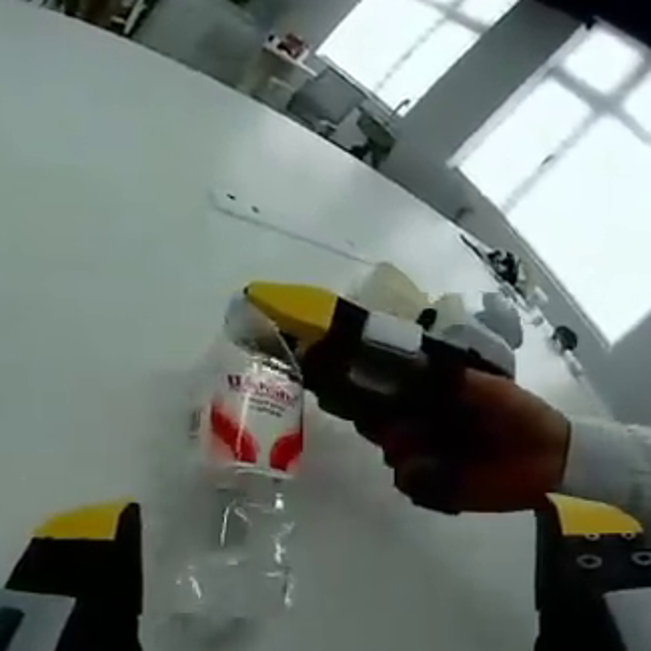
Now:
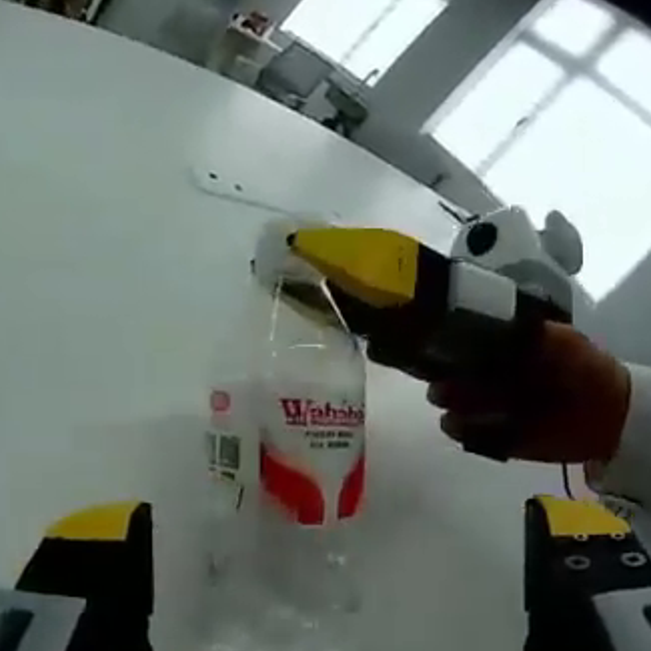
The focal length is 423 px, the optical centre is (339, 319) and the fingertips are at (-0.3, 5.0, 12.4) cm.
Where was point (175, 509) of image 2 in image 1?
[159, 504]
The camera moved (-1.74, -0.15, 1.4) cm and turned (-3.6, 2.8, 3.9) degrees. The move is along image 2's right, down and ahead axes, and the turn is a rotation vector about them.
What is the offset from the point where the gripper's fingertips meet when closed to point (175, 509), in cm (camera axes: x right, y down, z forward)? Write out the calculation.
In image 1: (159, 504)
Lens distortion: too large to triangulate
Depth by eye ≈ 17.2 cm
Right of the camera ≈ -7.6 cm
Down from the camera ≈ 8.8 cm
Offset = (right, down, depth) - fingertips = (-7.6, 8.8, 17.2) - (-0.3, 5.0, 12.4) = (-7.3, 3.8, 4.8) cm
Between the fingers? no
